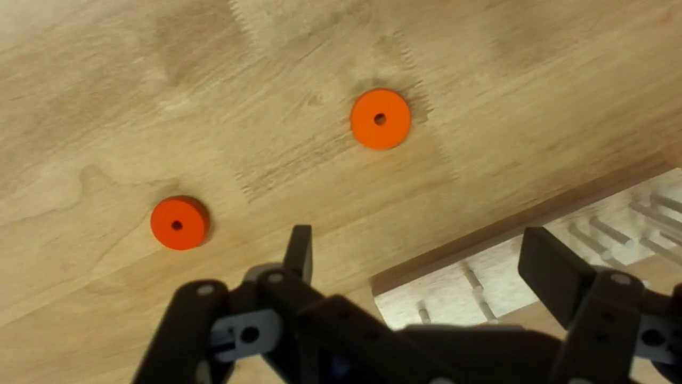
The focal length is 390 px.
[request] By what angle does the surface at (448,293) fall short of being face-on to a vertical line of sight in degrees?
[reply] 1
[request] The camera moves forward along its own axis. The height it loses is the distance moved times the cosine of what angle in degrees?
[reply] 16
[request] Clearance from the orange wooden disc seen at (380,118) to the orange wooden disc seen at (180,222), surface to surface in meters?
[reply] 0.108
